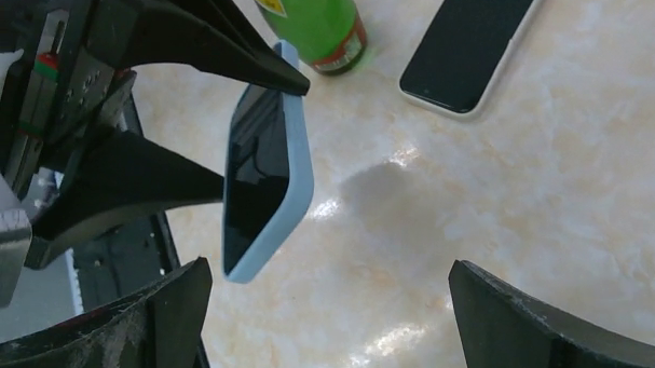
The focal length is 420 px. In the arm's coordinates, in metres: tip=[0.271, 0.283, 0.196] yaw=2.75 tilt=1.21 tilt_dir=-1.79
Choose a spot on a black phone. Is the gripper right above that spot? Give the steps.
Black phone: pixel (450, 76)
Going straight down, the gripper lands at: (433, 309)
Offset right in the image ≈ 0.029 m
Offset up in the image ≈ 0.179 m
Image right, in the arm's axes = (cos(yaw), sin(yaw)) = (cos(2.75), sin(2.75)) = (-0.924, 0.382)
Image up, in the arm's axes = (-sin(yaw), cos(yaw)) = (-0.382, -0.924)
Move = offset right × image right + offset up × image up = 0.029 × (-0.924, 0.382) + 0.179 × (-0.382, -0.924) = (-0.095, -0.154) m
Target = tip + move = (0.271, 0.283) + (-0.095, -0.154) = (0.176, 0.129) m
Distance to move = √((-0.095)² + (-0.154)²) = 0.181 m
Lined up (within 0.02 m)? 0.181 ≥ 0.02, so no
